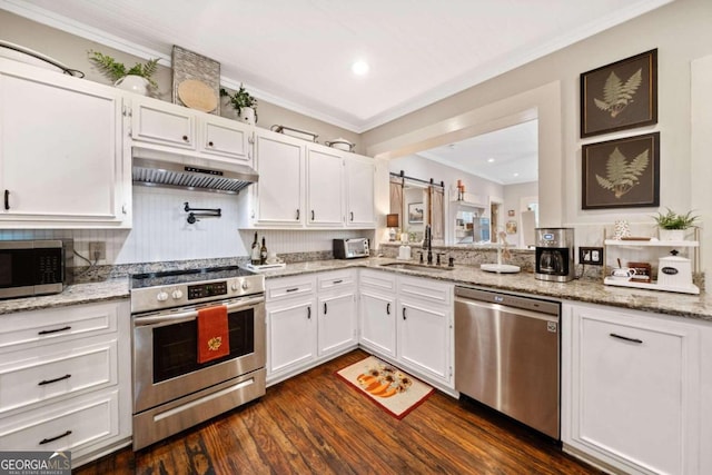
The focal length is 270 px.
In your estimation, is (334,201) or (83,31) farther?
(334,201)

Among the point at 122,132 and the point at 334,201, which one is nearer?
the point at 122,132

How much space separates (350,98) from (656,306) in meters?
3.01

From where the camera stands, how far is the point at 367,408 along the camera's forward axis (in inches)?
78.3

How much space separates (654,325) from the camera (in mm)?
1276

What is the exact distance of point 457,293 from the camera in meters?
2.01

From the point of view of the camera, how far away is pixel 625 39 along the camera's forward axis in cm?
182

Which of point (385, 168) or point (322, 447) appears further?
point (385, 168)

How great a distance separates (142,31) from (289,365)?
289 cm

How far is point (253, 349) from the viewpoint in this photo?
2059mm

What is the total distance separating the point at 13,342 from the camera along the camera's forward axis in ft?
4.34

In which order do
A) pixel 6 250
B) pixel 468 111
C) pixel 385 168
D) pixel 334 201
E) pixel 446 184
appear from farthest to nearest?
pixel 446 184
pixel 385 168
pixel 334 201
pixel 468 111
pixel 6 250

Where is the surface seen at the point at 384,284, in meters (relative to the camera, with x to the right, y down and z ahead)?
(0.28, 0.46, 2.60)

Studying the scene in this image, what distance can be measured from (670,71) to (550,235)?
47.4 inches

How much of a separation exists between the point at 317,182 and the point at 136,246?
1737mm

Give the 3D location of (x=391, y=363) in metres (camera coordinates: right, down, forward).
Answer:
(0.34, 1.23, 2.60)

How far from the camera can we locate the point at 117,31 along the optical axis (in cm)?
200

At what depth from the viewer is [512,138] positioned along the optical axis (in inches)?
172

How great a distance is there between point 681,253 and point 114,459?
3622 mm

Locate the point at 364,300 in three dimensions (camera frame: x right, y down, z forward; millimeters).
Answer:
(89, 674, 2822)

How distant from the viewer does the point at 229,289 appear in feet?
6.34

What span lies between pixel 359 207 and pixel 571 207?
2.14m

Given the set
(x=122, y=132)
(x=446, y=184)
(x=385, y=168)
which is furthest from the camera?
(x=446, y=184)
